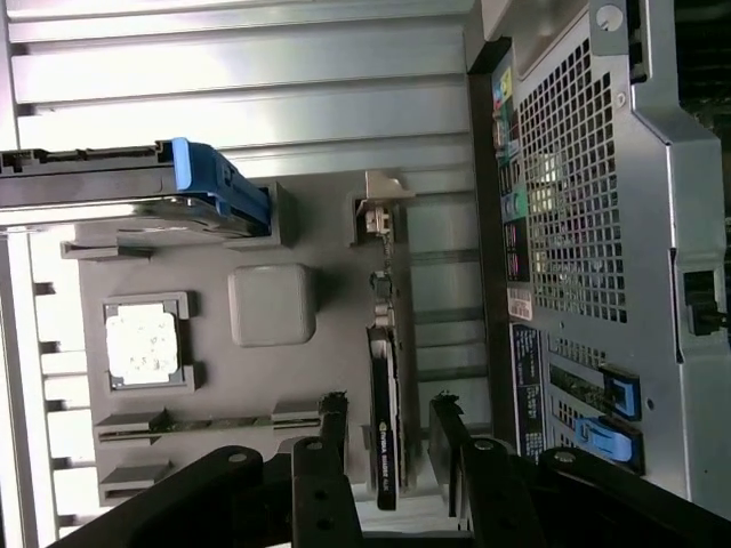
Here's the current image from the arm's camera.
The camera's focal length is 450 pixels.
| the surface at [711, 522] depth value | 7.6 cm |
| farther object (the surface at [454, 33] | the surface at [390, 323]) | The surface at [454, 33] |
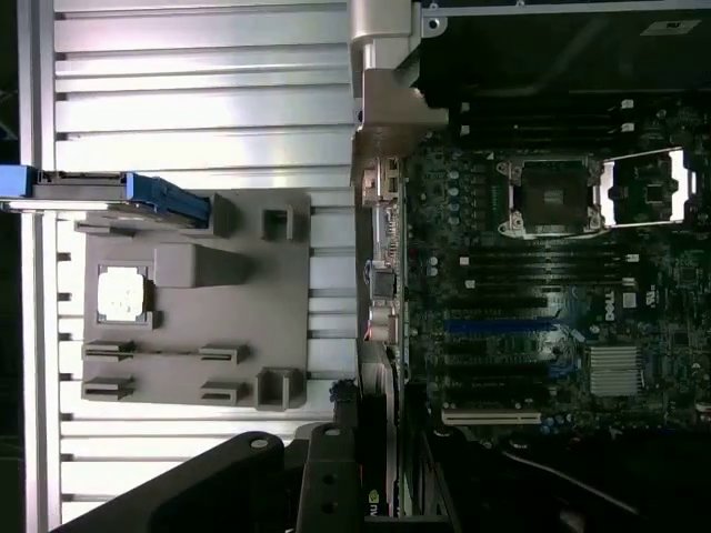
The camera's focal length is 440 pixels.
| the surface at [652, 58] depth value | 32.9 cm |
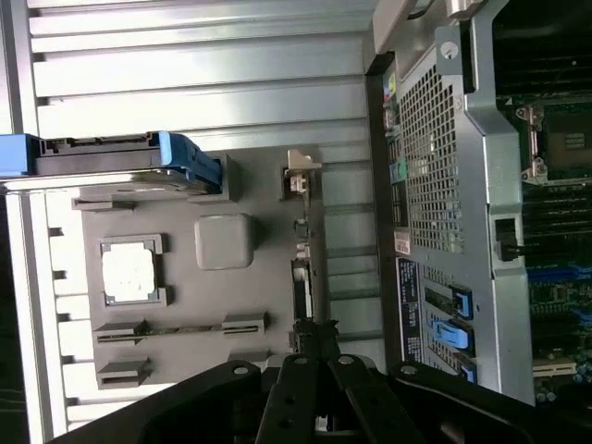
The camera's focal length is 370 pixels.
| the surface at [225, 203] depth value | 32.8 cm |
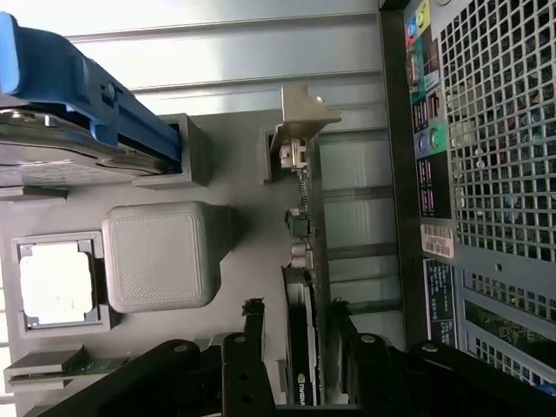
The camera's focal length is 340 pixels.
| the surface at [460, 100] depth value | 16.6 cm |
